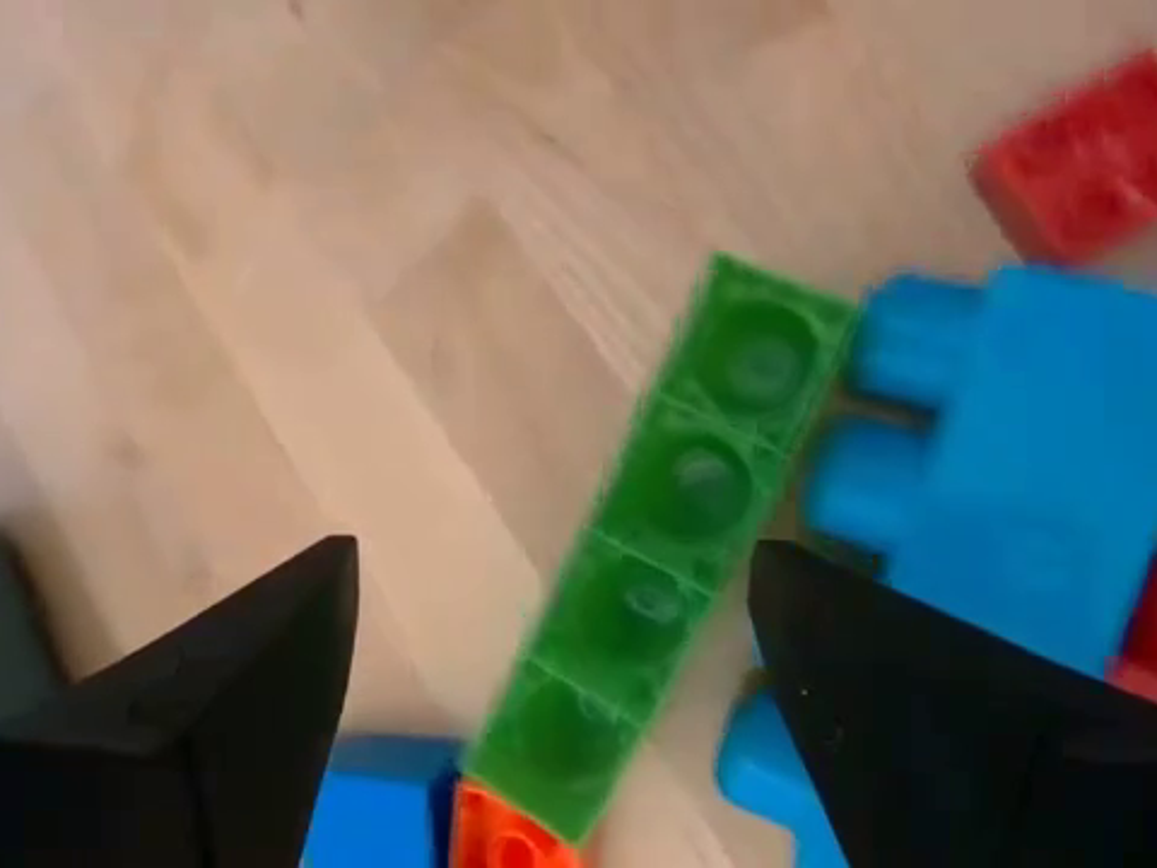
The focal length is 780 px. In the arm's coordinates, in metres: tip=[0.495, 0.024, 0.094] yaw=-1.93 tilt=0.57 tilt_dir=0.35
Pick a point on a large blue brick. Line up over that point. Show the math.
Large blue brick: at (1066, 435)
Spot straight below the gripper: (650, 550)
Error right in the picture ≈ 0.075 m
Error up in the picture ≈ 0.022 m
Picture right, in the arm's axes = (cos(yaw), sin(yaw)) = (cos(-1.93), sin(-1.93)) = (-0.352, -0.936)
Picture up, in the arm's axes = (-sin(yaw), cos(yaw)) = (0.936, -0.352)
Move = error right * picture right + error up * picture up = 0.075 * (-0.352, -0.936) + 0.022 * (0.936, -0.352) = (-0.006, -0.078) m
Goal = tip + move = (0.495, 0.024) + (-0.006, -0.078) = (0.489, -0.054) m
Length of the move = sqrt((-0.006)^2 + (-0.078)^2) = 0.078 m
Lined up to begin with (within 0.02 m)? 0.078 >= 0.02, so no
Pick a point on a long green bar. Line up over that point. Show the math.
Long green bar: at (683, 555)
Spot straight below the gripper: (650, 550)
Error right in the picture ≈ 0.007 m
Error up in the picture ≈ -0.001 m
Picture right, in the arm's axes = (cos(yaw), sin(yaw)) = (cos(-1.93), sin(-1.93)) = (-0.352, -0.936)
Picture up, in the arm's axes = (-sin(yaw), cos(yaw)) = (0.936, -0.352)
Move = error right * picture right + error up * picture up = 0.007 * (-0.352, -0.936) + (-0.001) * (0.936, -0.352) = (-0.003, -0.006) m
Goal = tip + move = (0.495, 0.024) + (-0.003, -0.006) = (0.492, 0.018) m
Length of the move = sqrt((-0.003)^2 + (-0.006)^2) = 0.007 m
Lined up to begin with (within 0.02 m)? 0.007 < 0.02, so yes
